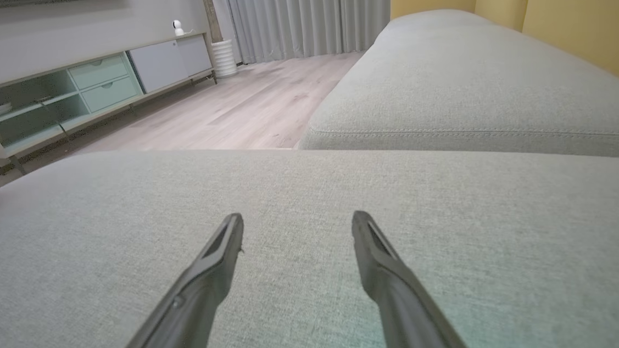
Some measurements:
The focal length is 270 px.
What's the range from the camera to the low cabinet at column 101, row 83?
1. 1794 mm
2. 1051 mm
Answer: 1.
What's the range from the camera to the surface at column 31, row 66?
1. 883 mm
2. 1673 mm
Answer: 2.
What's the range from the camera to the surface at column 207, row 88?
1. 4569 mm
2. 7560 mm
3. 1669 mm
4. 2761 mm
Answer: 4.
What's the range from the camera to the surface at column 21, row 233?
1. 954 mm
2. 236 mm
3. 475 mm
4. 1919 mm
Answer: 2.
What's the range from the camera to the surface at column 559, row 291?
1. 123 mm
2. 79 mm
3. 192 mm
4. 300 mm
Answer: 1.
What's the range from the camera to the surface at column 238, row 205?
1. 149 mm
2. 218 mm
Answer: 2.
